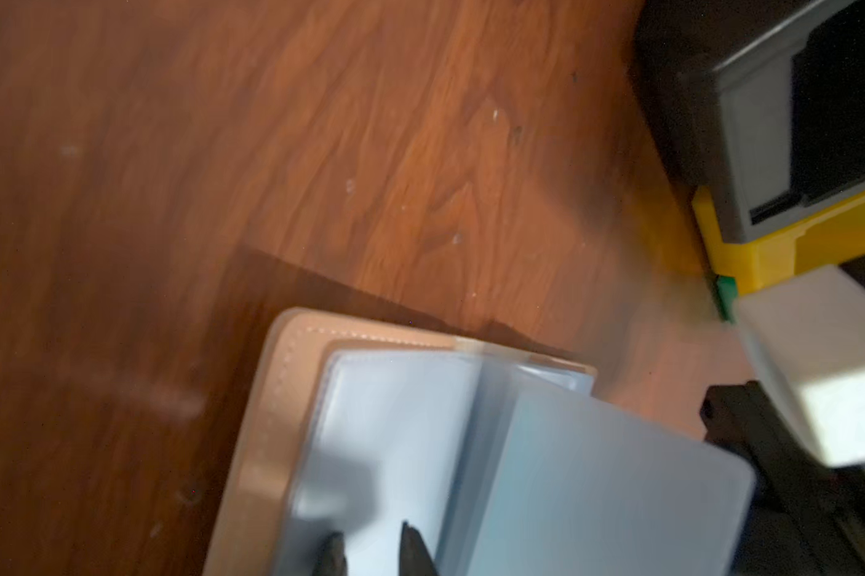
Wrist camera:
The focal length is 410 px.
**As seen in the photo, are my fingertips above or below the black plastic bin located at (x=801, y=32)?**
below

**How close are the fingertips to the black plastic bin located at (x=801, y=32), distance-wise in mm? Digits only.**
173

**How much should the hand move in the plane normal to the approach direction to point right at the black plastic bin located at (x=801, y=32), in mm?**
120 to the right, 100 up

